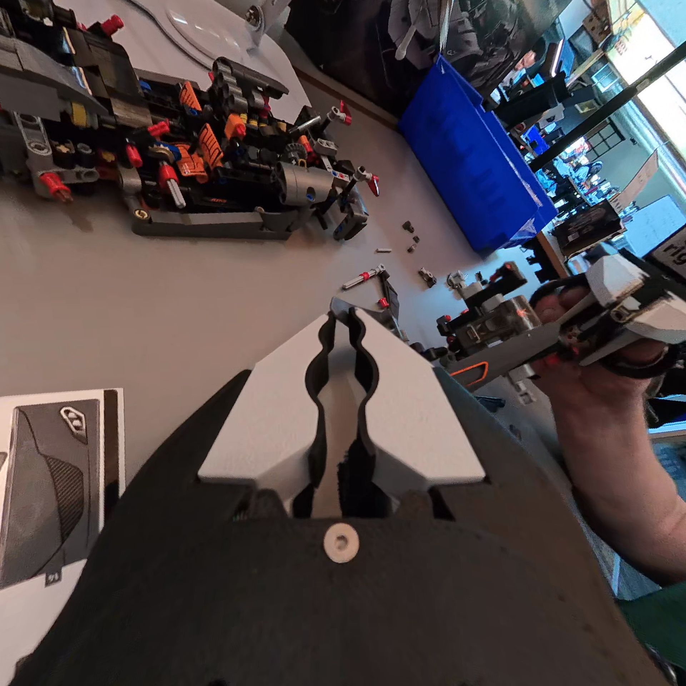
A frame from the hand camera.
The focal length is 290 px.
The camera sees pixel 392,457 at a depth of 67 millimetres.
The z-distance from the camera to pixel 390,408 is 80 millimetres.
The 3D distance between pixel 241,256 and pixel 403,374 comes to 150 millimetres.
